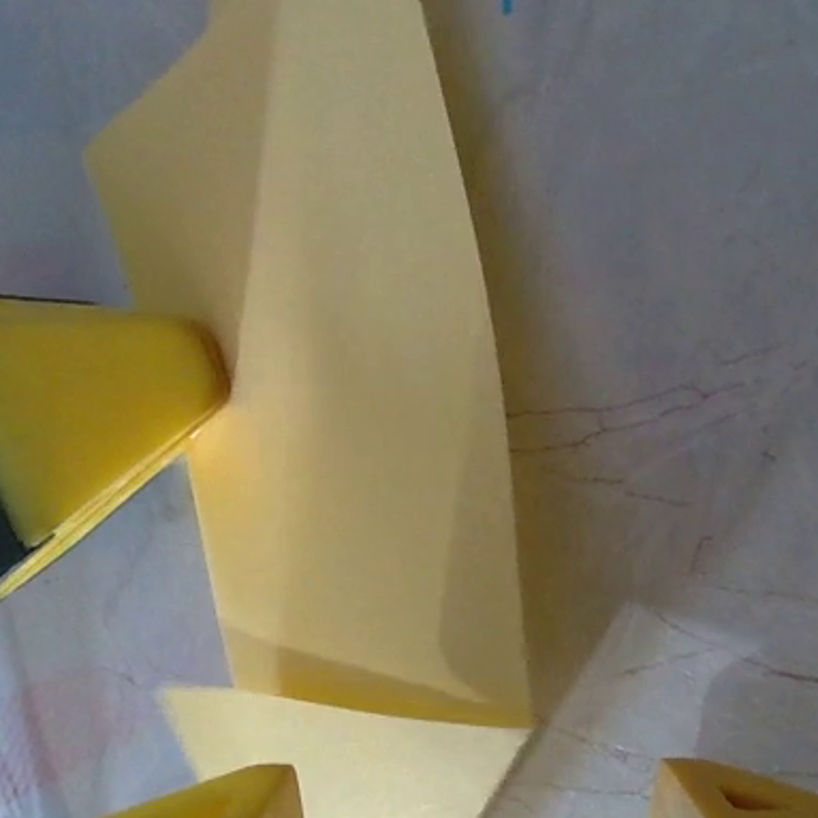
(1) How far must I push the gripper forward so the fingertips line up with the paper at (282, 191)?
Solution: The paper at (282, 191) is 5.5cm ahead.
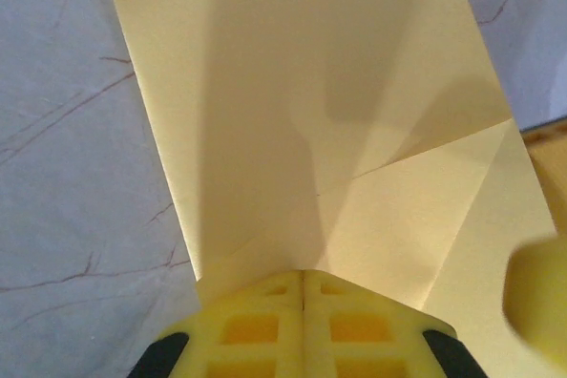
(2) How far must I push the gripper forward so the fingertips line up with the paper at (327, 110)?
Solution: The paper at (327, 110) is 2.1cm ahead.
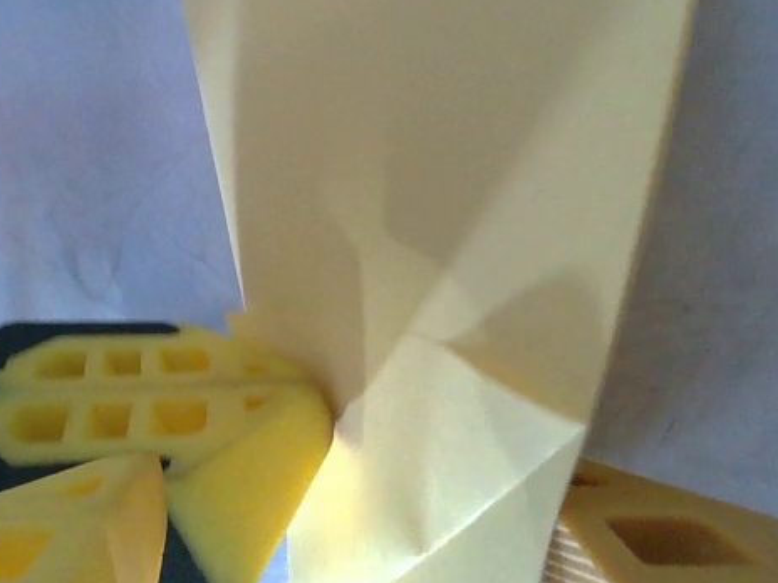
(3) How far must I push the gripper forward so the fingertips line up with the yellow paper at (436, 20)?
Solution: The yellow paper at (436, 20) is 3.2cm ahead.
